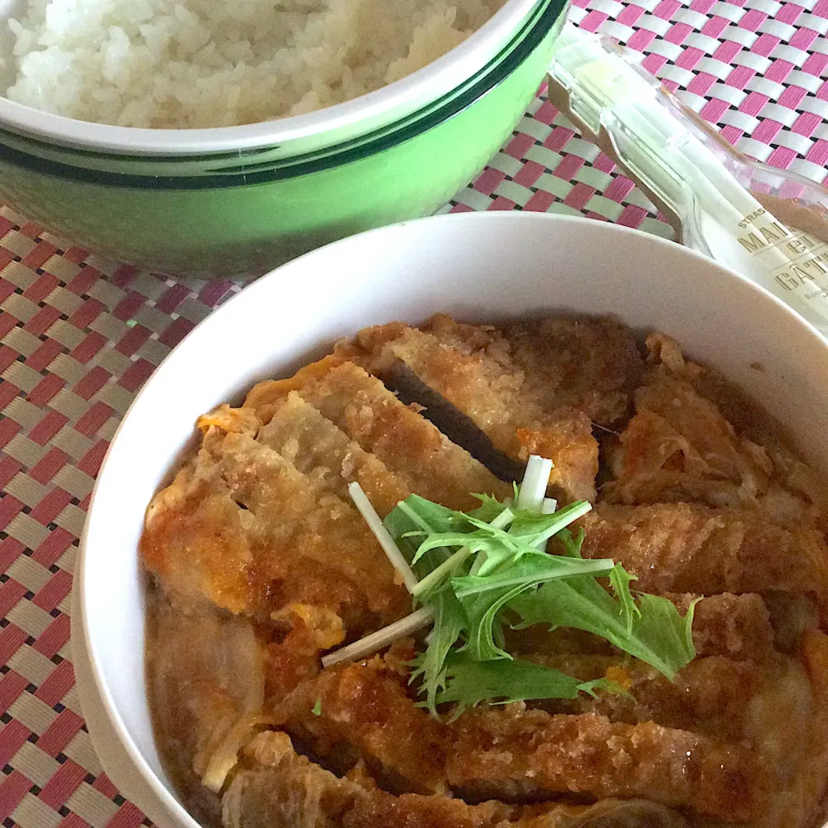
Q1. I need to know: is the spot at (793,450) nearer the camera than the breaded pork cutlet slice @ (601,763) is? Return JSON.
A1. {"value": false}

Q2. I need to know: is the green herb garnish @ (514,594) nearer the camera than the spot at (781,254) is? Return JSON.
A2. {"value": true}

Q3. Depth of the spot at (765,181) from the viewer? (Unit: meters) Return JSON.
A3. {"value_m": 0.342}

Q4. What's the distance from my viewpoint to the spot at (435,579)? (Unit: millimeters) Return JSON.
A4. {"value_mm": 266}

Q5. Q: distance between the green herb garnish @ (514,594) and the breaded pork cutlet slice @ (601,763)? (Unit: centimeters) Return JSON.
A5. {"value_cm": 3.5}

